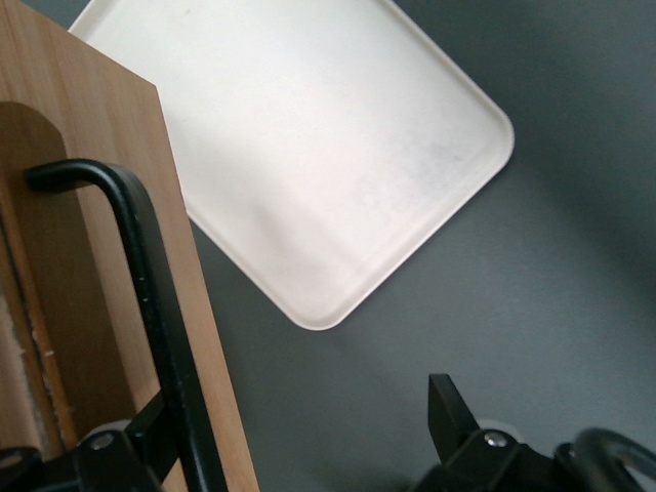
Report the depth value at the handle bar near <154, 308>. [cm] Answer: The depth is 11.6 cm.
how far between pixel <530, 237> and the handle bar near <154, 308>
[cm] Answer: Best guess: 34.3 cm.
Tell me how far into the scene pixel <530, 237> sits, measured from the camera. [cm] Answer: About 36.3 cm from the camera.
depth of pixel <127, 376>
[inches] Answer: It's roughly 5.7 in from the lens.
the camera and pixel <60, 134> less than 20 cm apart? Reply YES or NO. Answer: YES
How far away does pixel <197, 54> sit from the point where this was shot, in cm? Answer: Looks like 37.6 cm.
